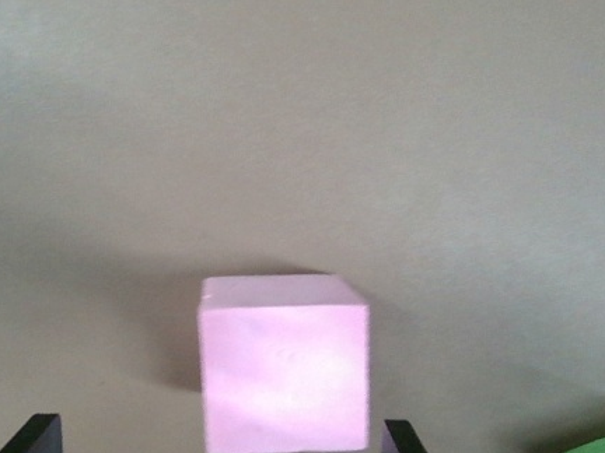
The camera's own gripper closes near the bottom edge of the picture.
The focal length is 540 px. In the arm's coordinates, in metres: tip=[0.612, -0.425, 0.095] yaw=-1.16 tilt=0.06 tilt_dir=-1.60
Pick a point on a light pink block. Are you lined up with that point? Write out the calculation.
Light pink block: pixel (283, 365)
Where the gripper would land: (223, 395)
Error right in the picture ≈ 0.022 m
Error up in the picture ≈ 0.011 m
Picture right, in the arm's axes = (cos(yaw), sin(yaw)) = (cos(-1.16), sin(-1.16)) = (0.399, -0.917)
Picture up, in the arm's axes = (-sin(yaw), cos(yaw)) = (0.917, 0.399)
Move = error right × picture right + error up × picture up = 0.022 × (0.399, -0.917) + 0.011 × (0.917, 0.399) = (0.019, -0.016) m
Target = tip + move = (0.612, -0.425) + (0.019, -0.016) = (0.631, -0.441) m
Length of the move = √(0.019² + (-0.016)²) = 0.025 m
Lined up (within 0.02 m)? 0.025 ≥ 0.02, so no
